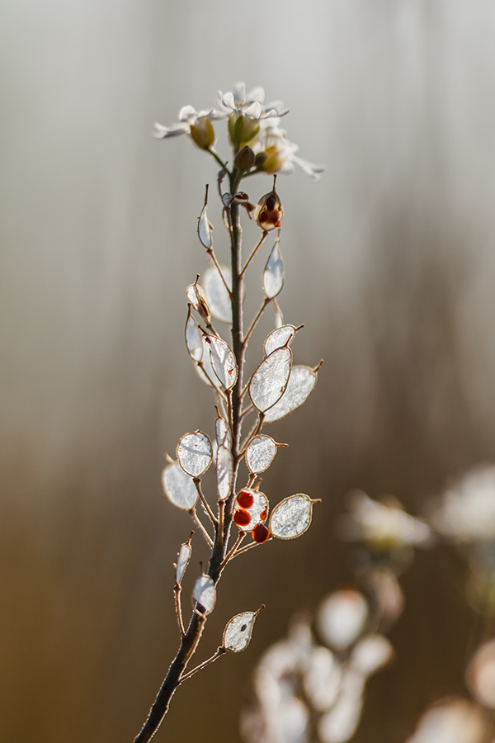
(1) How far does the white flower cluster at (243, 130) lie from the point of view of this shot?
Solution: Approx. 6.7 cm.
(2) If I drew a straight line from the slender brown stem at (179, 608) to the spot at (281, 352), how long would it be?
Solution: Approx. 2.7 cm.
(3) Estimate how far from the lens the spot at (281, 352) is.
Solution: Approx. 5.9 cm.
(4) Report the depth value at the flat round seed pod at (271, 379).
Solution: Approx. 5.9 cm.
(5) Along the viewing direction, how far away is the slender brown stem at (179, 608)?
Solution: Approx. 5.9 cm.
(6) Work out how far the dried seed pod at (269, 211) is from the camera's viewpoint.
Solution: Approx. 6.2 cm.
